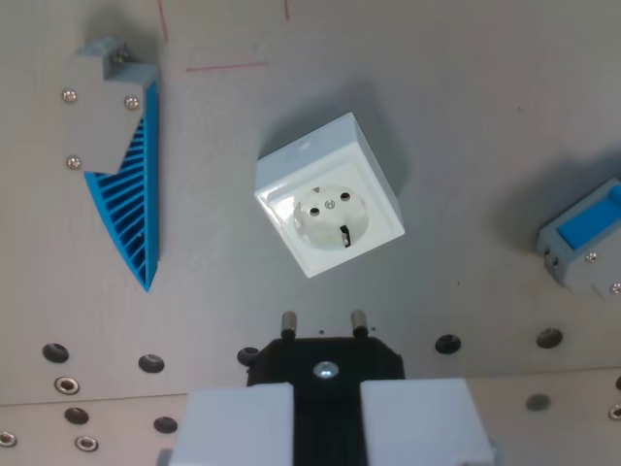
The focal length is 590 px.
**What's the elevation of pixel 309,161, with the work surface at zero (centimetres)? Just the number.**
4.1

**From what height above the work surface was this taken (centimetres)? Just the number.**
32.5

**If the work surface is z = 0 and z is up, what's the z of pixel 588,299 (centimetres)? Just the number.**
0.0

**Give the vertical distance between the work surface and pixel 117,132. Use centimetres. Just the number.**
3.5

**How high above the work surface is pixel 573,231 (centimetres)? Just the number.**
1.9

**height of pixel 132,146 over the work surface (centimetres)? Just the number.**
2.7

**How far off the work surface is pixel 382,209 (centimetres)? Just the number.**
4.9

